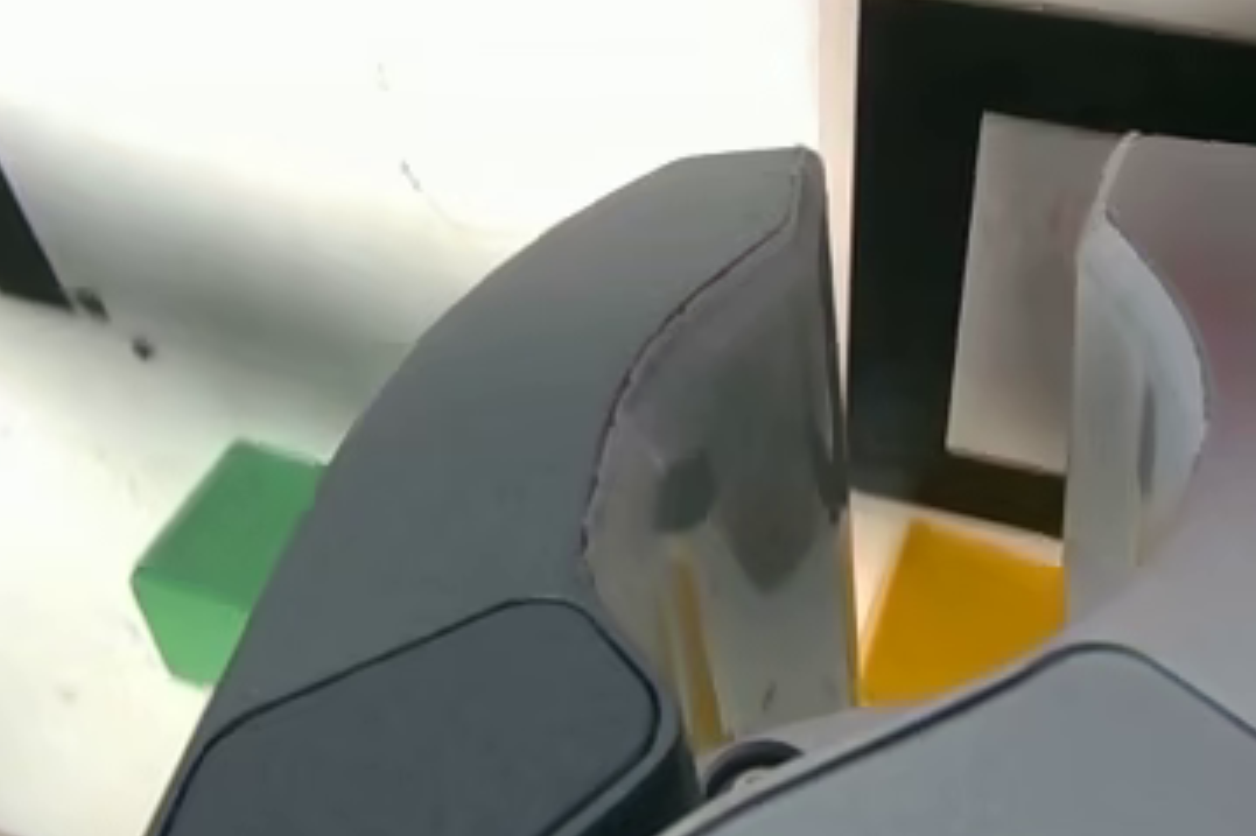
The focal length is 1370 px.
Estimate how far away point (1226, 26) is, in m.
0.170
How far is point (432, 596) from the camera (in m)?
0.077
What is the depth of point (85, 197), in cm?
26.1
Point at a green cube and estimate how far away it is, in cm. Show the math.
Location: (201, 575)
Opposite edges: (162, 653), (268, 448)
Span in the image = √((268 − 162)² + (653 − 448)²) = 231 px
Actual span ≈ 4.7 cm
Distance = focal length × actual span / span in the image = 1370 × 4.7 / 231 = 27.9 cm
